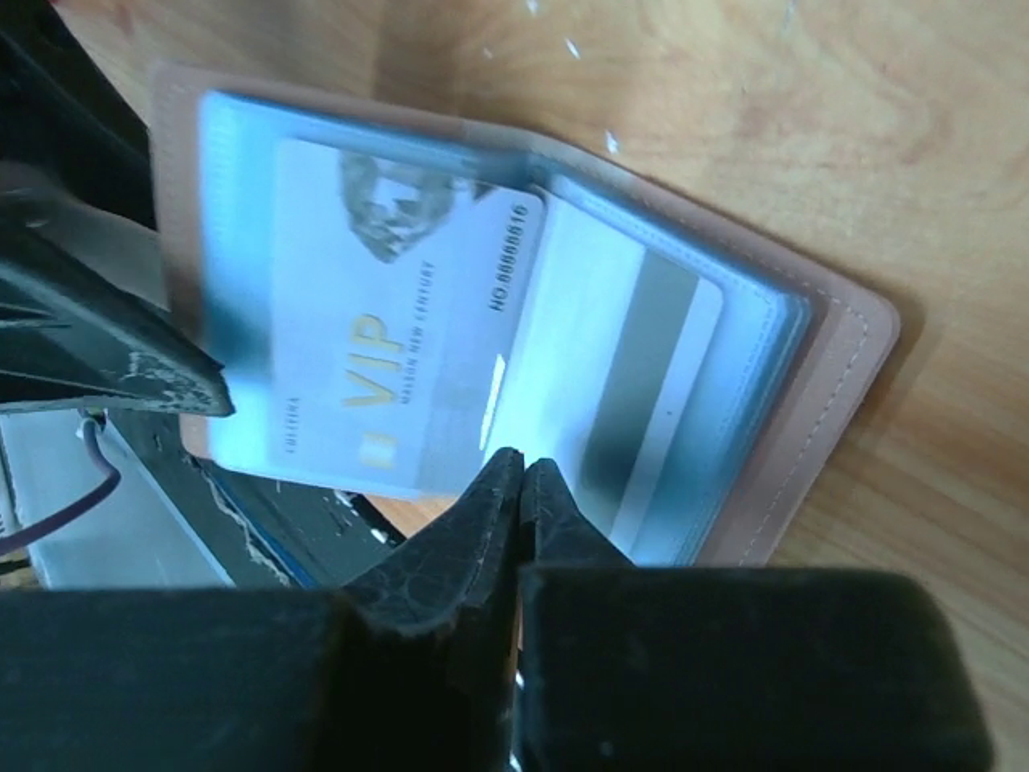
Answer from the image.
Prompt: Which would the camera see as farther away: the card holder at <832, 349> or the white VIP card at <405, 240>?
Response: Looks like the white VIP card.

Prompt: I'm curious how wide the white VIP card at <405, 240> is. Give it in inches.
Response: I'd estimate 2.1 inches.

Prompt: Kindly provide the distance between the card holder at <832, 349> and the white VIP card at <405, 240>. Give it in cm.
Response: About 8.8 centimetres apart.

